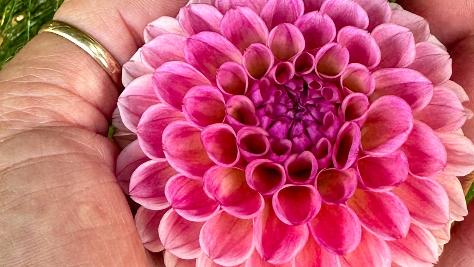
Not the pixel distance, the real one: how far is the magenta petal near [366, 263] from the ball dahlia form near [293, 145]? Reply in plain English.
My estimate is 3.2 centimeters.
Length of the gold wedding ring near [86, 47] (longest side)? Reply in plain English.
2.4 centimeters end to end.
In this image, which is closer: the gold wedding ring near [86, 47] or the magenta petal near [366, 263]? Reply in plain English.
The magenta petal is closer to the camera.
